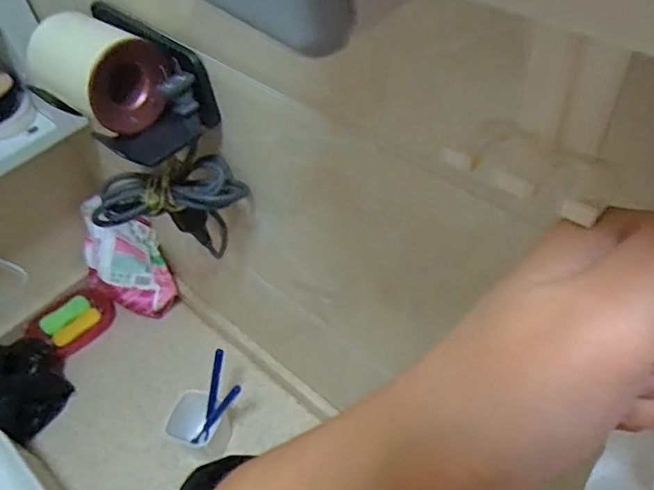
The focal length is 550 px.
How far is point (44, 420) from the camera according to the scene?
0.88m

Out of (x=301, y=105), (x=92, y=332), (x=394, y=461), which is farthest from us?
(x=92, y=332)

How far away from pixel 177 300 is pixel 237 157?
52.8 cm

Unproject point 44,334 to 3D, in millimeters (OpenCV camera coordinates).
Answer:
(-473, 150, 932)

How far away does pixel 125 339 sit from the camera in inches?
37.29

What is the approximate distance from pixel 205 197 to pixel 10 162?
358 millimetres

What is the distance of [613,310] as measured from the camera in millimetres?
119

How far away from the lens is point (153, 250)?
91.3 centimetres

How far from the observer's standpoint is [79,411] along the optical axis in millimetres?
885

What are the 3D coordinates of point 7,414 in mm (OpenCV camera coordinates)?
(-494, 261, 862)

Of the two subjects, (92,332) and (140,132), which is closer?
(140,132)

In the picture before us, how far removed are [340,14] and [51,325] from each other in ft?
3.18

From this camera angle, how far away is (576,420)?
0.12m

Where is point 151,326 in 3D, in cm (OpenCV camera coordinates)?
(-30.2, 14.0, 95.2)

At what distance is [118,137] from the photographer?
1.523ft

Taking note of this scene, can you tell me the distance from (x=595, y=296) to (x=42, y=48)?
1.516ft

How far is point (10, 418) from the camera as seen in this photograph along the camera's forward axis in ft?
2.82

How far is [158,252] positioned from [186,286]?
7.9 cm

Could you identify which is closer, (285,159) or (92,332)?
(285,159)

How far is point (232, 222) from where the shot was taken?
62.0 cm

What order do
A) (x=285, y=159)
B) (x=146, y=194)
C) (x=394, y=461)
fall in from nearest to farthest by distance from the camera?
1. (x=394, y=461)
2. (x=285, y=159)
3. (x=146, y=194)

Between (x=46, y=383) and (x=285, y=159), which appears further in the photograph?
(x=46, y=383)

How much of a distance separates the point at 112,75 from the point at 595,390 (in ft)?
1.36
